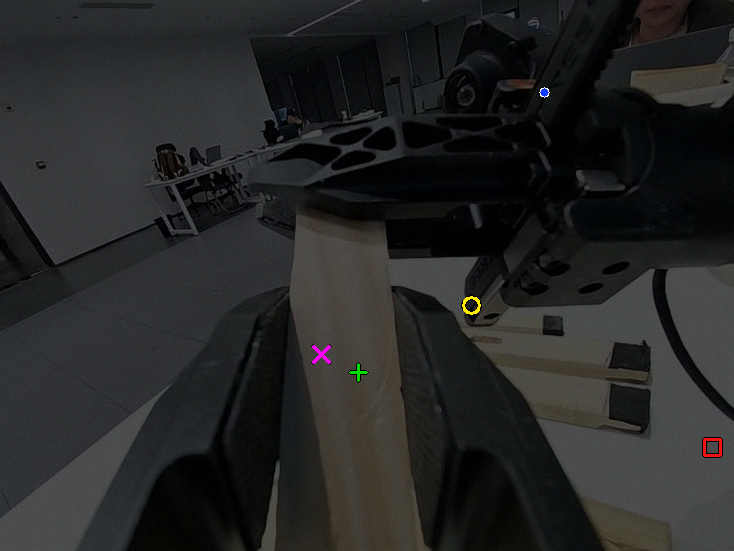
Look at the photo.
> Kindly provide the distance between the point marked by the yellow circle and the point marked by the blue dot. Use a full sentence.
The distance separating the point marked by the yellow circle and the point marked by the blue dot is roughly 8.1 centimetres.
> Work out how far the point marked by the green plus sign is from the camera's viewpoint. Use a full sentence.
From where the picture was taken, the point marked by the green plus sign is about 8.3 centimetres away.
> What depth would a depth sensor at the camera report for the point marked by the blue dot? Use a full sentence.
The point marked by the blue dot sits 10.6 centimetres from the camera.
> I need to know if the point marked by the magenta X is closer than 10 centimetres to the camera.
yes
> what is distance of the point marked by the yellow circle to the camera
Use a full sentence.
Measured from the camera, the point marked by the yellow circle is 15.1 centimetres away.
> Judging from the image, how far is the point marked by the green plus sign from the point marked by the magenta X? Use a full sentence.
The distance from the point marked by the green plus sign to the point marked by the magenta X is 1.0 centimetres.
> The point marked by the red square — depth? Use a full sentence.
In this image, the depth of the point marked by the red square is roughly 23.3 centimetres.
